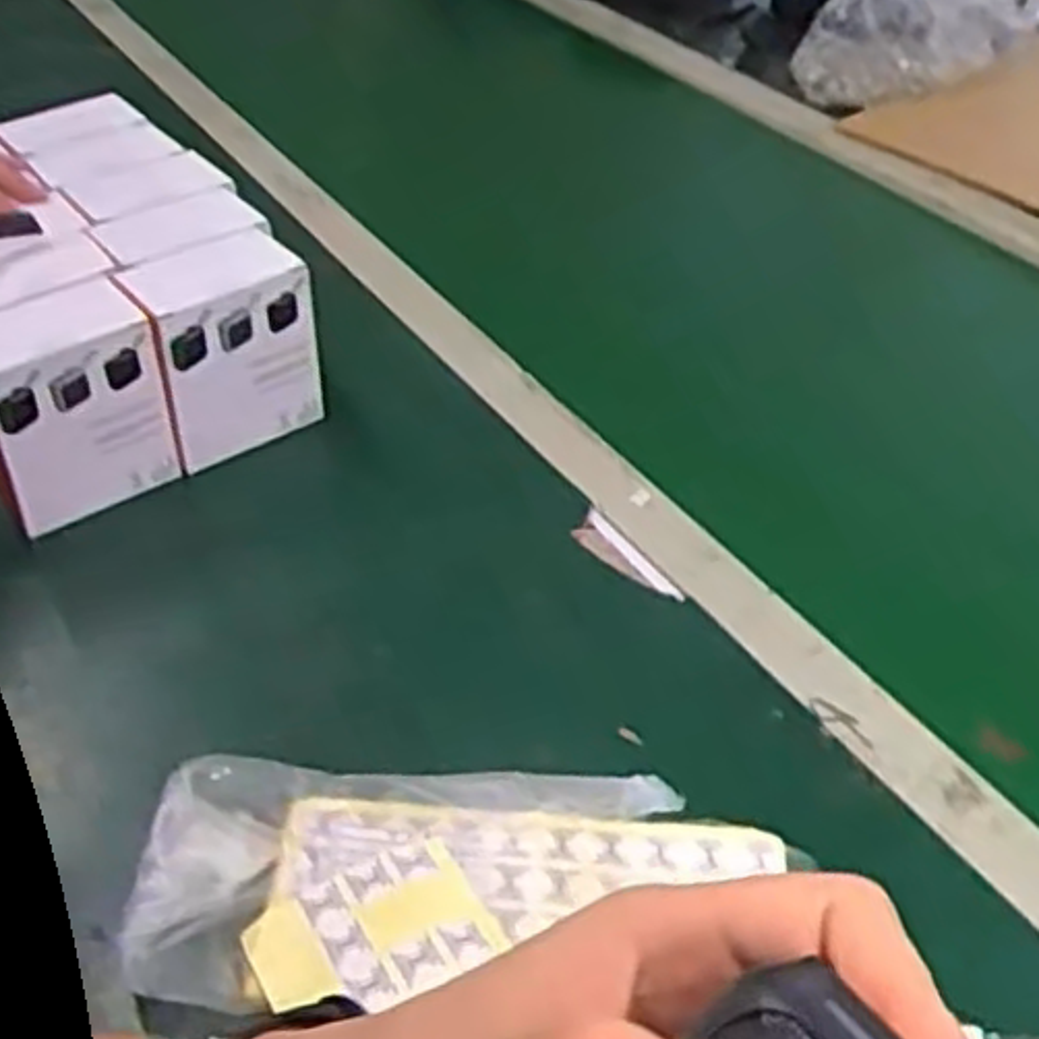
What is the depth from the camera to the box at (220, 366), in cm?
78.7
